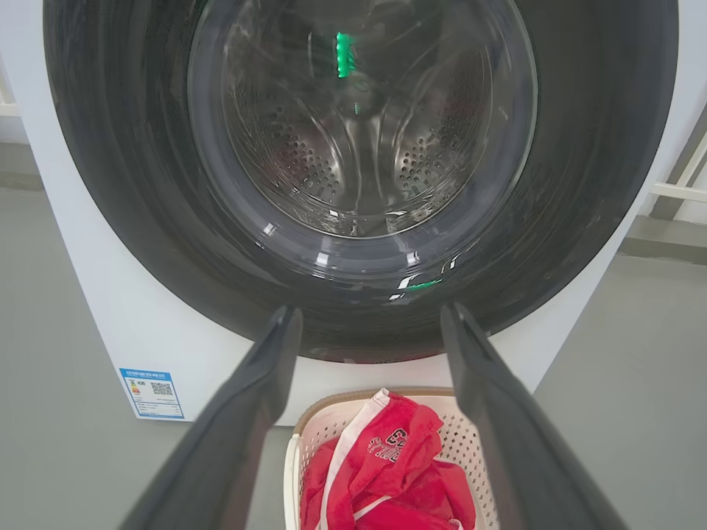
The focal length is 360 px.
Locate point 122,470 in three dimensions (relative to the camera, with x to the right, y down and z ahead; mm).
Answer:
(-326, 291, 518)

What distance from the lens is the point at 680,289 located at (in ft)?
3.263

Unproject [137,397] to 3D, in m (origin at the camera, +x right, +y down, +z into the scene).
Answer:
(-0.311, 0.192, 0.532)

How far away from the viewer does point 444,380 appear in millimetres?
501

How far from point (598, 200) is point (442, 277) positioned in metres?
0.156

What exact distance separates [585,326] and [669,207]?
2.759 feet

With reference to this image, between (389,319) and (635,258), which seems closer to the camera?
(389,319)

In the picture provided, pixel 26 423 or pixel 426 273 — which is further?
pixel 26 423

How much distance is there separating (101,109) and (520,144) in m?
0.335

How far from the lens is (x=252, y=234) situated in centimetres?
37.5

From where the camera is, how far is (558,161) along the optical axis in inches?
11.45

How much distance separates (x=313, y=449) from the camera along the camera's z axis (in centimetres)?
47.6

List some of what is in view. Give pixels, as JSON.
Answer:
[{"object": "steel drum", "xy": [356, 148]}]

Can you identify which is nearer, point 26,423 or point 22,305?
point 26,423

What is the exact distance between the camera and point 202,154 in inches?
12.99

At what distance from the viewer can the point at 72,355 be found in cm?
67.2

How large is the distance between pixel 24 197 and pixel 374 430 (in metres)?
1.255

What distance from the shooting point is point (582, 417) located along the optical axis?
636mm
